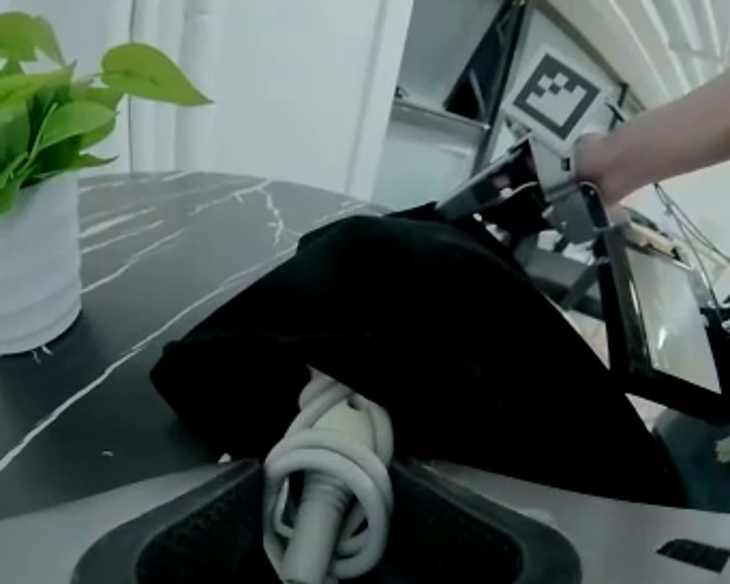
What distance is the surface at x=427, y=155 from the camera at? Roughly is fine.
65 in or so.
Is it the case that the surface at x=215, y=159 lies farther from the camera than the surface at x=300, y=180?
nope
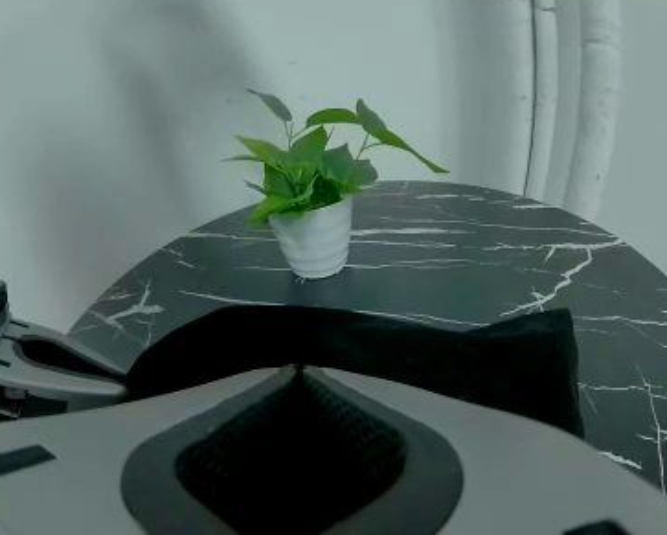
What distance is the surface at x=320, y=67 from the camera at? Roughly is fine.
21 in or so.
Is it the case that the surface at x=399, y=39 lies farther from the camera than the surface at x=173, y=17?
yep
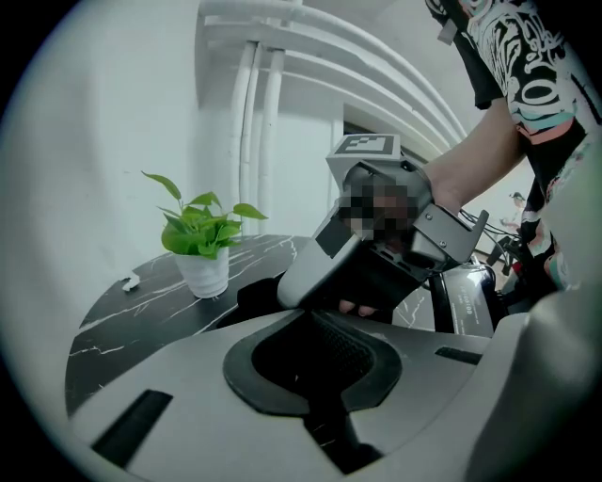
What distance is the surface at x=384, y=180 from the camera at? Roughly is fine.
4 in or so.
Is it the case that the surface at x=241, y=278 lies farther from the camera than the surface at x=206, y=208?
yep
